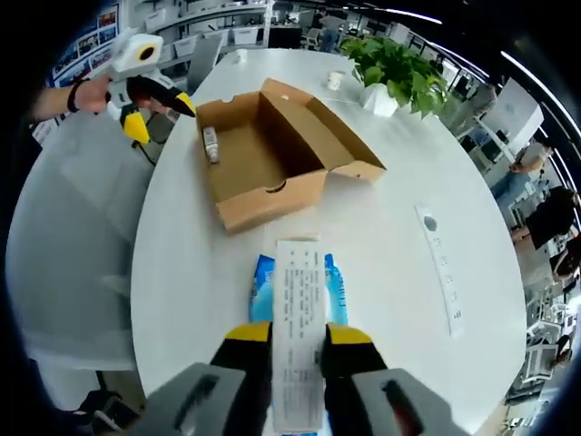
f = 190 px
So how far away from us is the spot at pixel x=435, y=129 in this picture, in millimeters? Close to 614 mm.
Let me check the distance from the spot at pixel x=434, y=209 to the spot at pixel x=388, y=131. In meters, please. That's roughly 0.294 m.
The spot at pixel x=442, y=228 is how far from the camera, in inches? Around 14.1 in.
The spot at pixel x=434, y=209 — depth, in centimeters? Around 37.8 cm.
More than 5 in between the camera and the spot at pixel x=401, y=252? yes
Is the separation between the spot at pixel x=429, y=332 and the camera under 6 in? no
